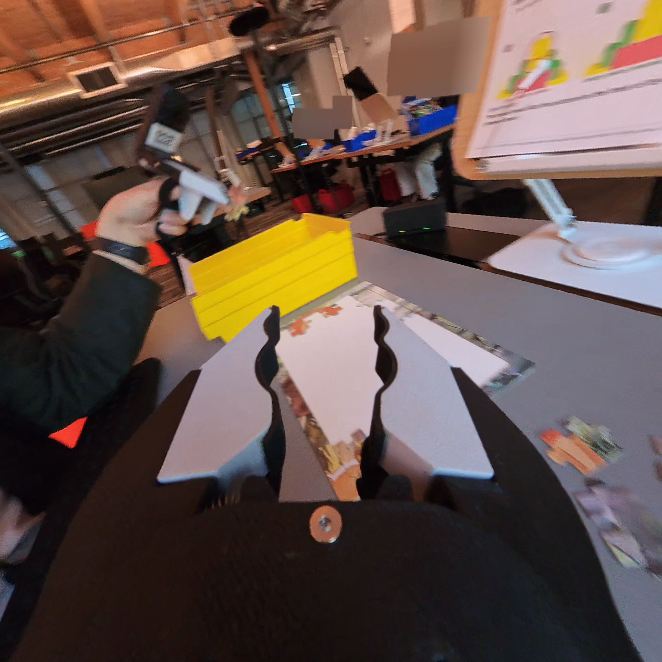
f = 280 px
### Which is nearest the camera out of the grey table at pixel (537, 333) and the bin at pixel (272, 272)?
the grey table

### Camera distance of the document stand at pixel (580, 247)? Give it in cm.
35.9 centimetres

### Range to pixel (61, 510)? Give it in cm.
26.8 centimetres

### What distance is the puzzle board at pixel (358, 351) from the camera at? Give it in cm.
35.3 centimetres

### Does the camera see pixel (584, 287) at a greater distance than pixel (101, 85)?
nope

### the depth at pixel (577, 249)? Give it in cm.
36.1 centimetres

